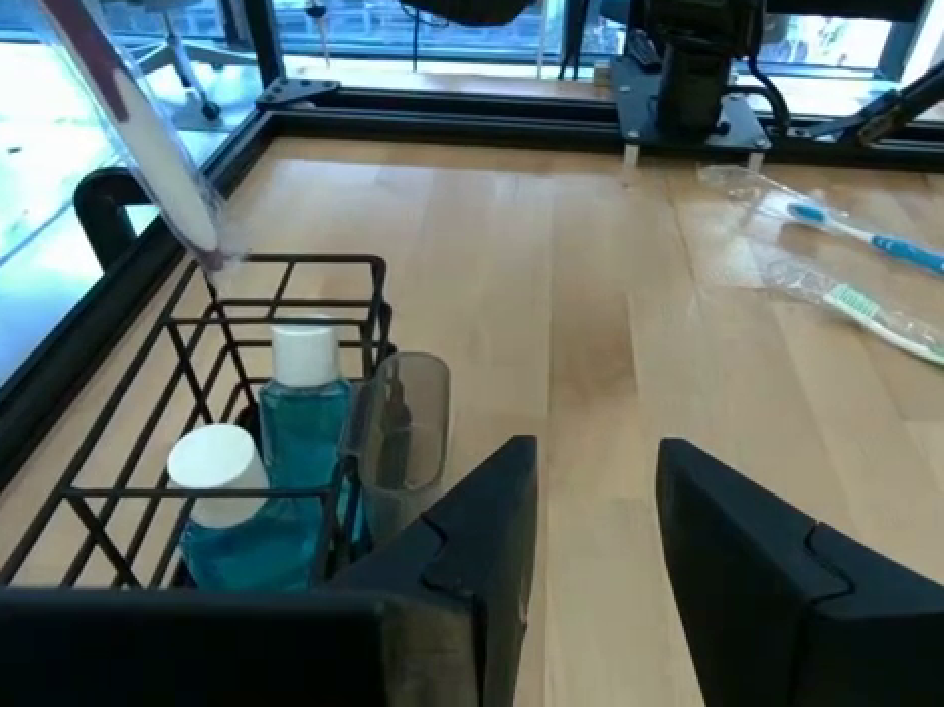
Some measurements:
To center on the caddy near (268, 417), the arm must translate left.
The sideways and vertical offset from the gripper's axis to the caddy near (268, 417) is 107 millimetres to the left and 47 millimetres down.
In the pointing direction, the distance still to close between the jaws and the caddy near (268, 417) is 115 millimetres.
